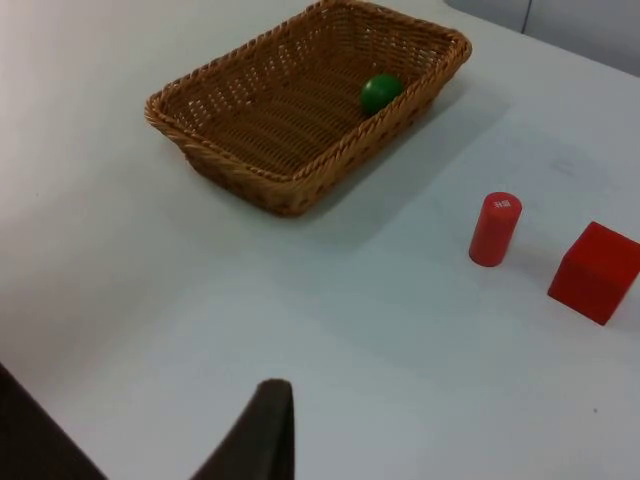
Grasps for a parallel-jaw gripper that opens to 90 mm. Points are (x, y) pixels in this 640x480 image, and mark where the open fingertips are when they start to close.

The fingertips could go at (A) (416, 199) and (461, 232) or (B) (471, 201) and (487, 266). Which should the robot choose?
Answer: B

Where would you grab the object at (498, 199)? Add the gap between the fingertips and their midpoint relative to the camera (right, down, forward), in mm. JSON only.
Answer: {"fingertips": [[463, 223], [526, 240]], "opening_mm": 50, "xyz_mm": [141, -21, 492]}

